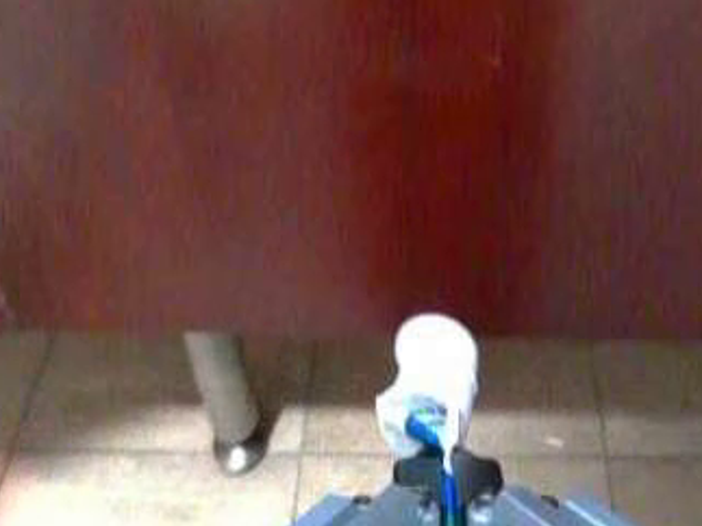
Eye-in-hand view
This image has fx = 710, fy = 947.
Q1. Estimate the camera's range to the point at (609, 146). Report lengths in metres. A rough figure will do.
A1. 0.42 m

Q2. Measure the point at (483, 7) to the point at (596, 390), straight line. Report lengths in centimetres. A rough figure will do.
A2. 46 cm

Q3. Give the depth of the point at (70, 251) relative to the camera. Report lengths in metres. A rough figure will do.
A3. 0.51 m

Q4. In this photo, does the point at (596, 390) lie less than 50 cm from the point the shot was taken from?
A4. no

